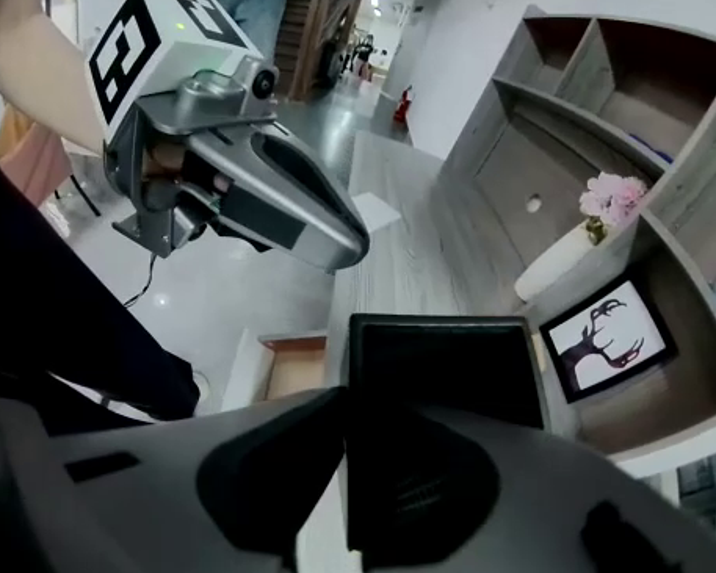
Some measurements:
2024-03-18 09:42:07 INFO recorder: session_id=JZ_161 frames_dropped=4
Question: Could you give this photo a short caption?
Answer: Grippers at a grey wooden desk with shelves

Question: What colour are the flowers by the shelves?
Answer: The flowers are pink.

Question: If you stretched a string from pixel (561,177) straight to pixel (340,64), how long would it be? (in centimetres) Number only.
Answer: 403.8

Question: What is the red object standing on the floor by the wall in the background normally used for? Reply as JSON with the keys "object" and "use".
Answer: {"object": "fire extinguisher", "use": "putting out small fires"}

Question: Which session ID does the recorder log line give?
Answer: The session ID in the log line is JZ_161.

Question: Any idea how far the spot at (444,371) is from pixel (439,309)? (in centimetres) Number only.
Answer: 23.5

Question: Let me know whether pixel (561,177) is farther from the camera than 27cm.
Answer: Yes

